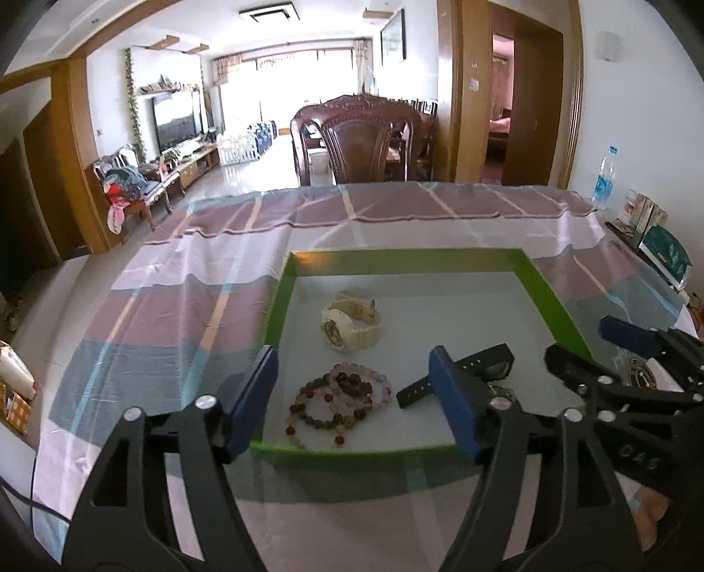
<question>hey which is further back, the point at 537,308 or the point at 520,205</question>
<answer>the point at 520,205</answer>
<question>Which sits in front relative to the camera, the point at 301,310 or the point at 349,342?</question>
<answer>the point at 349,342</answer>
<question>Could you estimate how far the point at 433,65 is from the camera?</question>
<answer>196.5 cm</answer>
